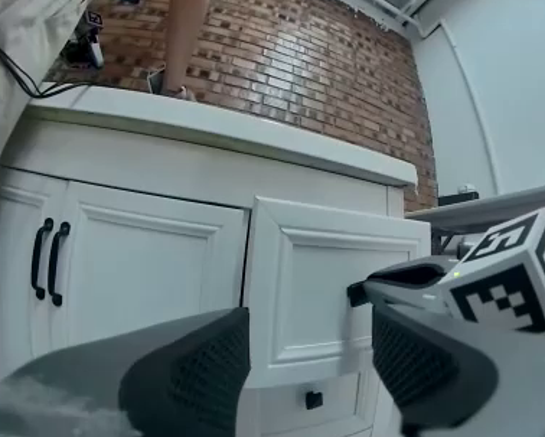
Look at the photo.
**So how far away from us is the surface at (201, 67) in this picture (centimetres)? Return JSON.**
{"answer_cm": 79.6}

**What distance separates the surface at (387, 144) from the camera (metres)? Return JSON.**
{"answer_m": 0.974}

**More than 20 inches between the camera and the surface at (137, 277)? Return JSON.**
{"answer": false}

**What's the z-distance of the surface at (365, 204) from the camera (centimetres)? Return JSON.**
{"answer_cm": 39.7}

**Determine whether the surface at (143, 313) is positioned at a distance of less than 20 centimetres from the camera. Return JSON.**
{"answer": false}

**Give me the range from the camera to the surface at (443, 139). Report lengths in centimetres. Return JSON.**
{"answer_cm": 97.8}

